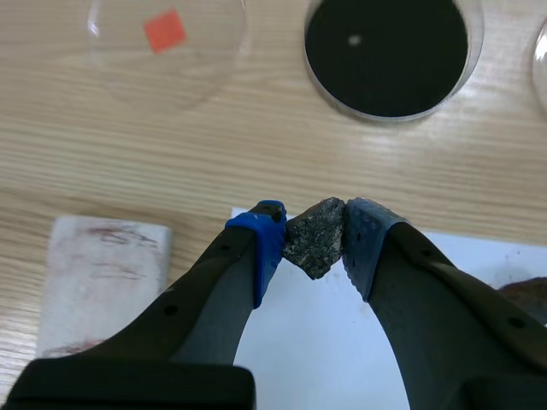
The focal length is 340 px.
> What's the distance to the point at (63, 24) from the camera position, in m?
Looks like 0.195 metres.
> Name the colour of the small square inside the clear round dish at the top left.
Orange-red
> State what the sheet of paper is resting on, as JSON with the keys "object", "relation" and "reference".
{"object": "sheet of paper", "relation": "on", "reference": "wooden tabletop"}
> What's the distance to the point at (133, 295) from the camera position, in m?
0.172 metres.
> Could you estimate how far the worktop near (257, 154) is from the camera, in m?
Close to 0.187 metres.
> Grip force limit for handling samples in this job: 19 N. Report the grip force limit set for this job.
19 N
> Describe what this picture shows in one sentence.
A gripper holds a rough piece of rock above a wooden surface with round dishes, a sheet of paper and a streaked tile on it.
